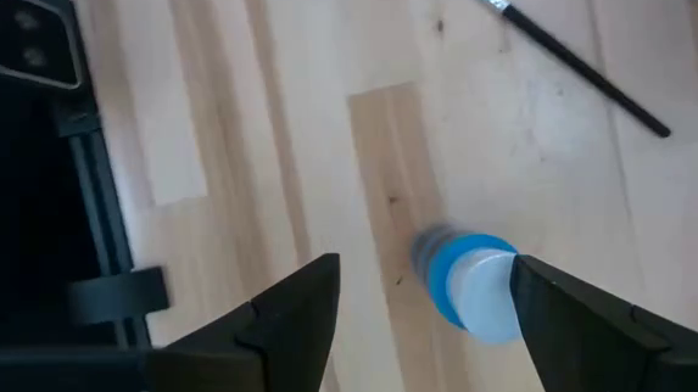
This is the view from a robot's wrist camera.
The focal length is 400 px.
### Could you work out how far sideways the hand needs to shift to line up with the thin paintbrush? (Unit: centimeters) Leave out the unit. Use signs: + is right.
5.0

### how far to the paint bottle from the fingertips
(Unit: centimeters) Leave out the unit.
2.6

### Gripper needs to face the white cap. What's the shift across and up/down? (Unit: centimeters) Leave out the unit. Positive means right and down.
1.6, 0.5

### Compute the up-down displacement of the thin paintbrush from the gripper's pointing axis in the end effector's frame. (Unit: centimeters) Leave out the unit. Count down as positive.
-7.6

